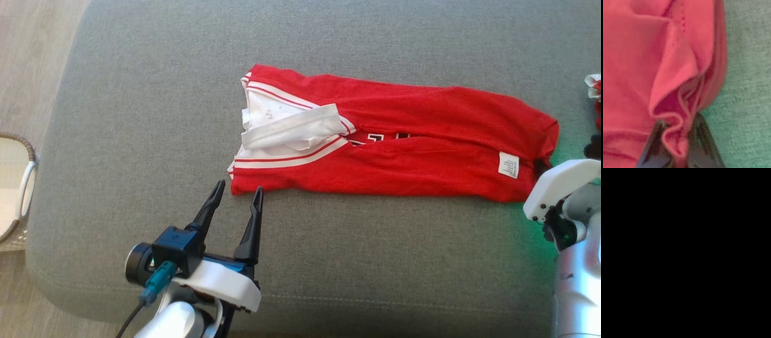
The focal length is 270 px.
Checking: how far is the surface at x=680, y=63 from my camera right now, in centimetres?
9.0 cm

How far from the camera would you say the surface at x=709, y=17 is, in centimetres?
9.6 cm

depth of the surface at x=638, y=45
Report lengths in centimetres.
9.4 cm

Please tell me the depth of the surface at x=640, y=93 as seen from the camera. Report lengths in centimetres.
9.3 cm

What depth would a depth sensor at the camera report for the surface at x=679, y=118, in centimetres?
8.6 cm

